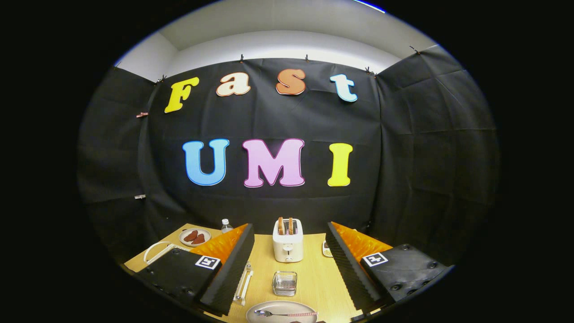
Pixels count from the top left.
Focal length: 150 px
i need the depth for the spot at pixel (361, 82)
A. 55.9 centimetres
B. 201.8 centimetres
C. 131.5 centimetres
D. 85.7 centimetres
D
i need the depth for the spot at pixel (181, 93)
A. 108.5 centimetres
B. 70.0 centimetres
B
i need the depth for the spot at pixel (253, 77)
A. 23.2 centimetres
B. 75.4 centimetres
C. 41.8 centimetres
B
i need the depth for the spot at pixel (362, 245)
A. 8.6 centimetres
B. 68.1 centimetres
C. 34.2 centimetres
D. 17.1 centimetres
A
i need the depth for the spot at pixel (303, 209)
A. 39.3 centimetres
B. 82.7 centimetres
B
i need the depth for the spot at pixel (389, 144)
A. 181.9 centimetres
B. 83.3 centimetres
B
